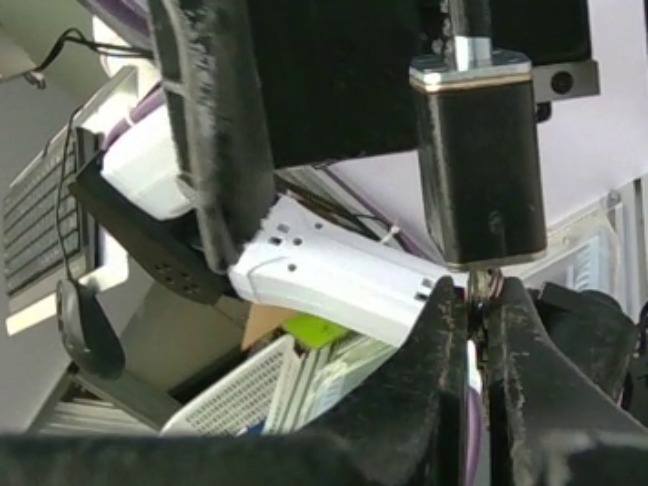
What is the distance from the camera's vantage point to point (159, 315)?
2.860 metres

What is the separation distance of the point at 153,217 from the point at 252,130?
377 millimetres

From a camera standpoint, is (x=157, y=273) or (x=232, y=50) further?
(x=157, y=273)

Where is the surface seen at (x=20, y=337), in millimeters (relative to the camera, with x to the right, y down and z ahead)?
(-784, 246, 2305)

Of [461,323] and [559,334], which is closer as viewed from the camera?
[461,323]

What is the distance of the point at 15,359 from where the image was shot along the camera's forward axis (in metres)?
2.273

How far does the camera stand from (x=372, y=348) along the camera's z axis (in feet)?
3.111

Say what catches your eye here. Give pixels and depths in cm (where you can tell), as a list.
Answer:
- silver collar [470,75]: 10.7 cm
- black cable lock [477,159]
- thin silver key [477,288]

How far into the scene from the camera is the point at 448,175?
0.110m

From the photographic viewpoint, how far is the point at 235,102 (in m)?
0.135

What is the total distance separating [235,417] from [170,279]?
858 mm

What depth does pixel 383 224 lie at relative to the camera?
2.775 ft

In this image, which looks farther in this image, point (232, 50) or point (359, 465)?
point (232, 50)

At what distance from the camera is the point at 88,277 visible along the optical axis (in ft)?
2.572

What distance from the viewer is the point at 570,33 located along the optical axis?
7.66 inches

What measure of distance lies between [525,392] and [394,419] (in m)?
0.016

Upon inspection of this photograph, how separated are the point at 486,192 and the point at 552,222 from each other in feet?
2.435

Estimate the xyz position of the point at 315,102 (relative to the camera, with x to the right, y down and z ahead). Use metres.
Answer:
(-0.001, -0.034, 0.192)
